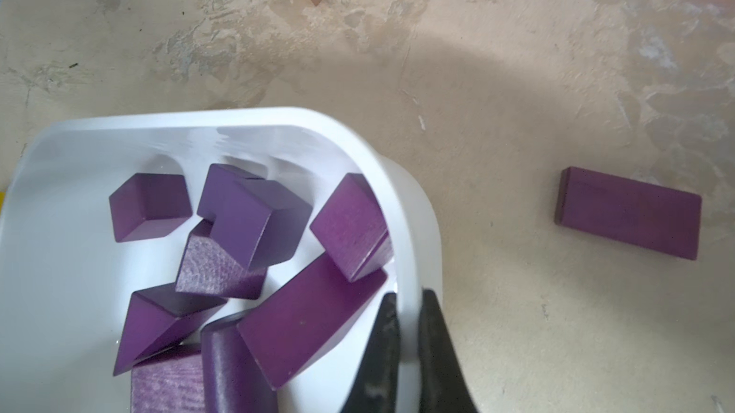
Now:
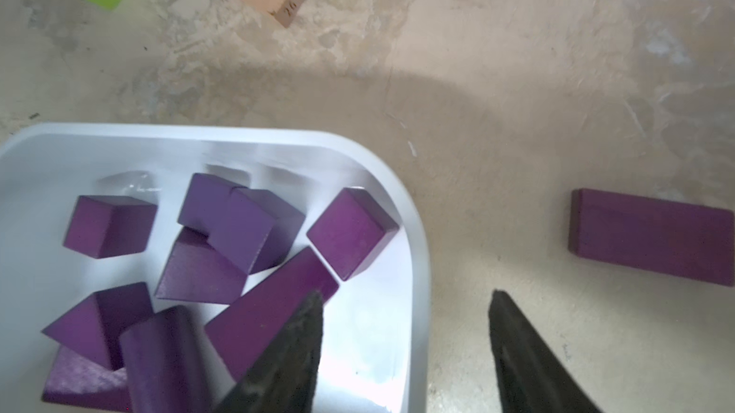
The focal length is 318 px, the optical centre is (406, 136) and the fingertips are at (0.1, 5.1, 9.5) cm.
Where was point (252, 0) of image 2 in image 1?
out of view
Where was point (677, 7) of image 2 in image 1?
[669, 18]
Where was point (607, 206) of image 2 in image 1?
[592, 183]
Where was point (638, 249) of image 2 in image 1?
[615, 222]
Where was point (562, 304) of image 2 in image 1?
[544, 269]
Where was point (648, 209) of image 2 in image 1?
[627, 188]
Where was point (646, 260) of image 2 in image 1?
[621, 232]
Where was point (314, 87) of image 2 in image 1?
[337, 61]
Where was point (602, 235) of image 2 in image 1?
[585, 209]
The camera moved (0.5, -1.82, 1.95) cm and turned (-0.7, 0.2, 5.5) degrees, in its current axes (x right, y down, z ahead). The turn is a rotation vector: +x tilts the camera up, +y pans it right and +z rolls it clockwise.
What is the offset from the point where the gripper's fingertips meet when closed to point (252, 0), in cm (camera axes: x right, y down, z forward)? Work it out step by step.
Same point in image 1: out of view, so can't triangulate
Depth by eye ≈ 21.1 cm
Right of the camera ≈ -10.3 cm
Down from the camera ≈ -8.4 cm
From the fingertips = (right, down, depth) - fingertips = (-10.3, -8.4, 21.1) - (0.1, 5.1, 9.5) = (-10.4, -13.5, 11.6) cm
Between the fingers? no
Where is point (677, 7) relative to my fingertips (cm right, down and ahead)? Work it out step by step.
Same point in image 1: (669, 18)
Lens distortion: small
With the camera's turn undone = (669, 18) rotated by (0.7, -0.2, -5.5) degrees = (656, -11)
Shift in x = 656 - 677 = -21 px
Pixels from centre = 656 - 406 = 250 px
Depth = (focal length × move right - pixels from centre × move ahead) / shift = (318 × 0.5 - 250 × 1.95) / (-21) = (159 - 487.5) / (-21) = -328.5 / (-21) = 15.6 cm
Right of the camera ≈ 13.3 cm
Down from the camera ≈ -5.9 cm
From the fingertips = (right, down, depth) - fingertips = (13.3, -5.9, 15.6) - (0.1, 5.1, 9.5) = (13.2, -11.0, 6.1) cm
Between the fingers? no
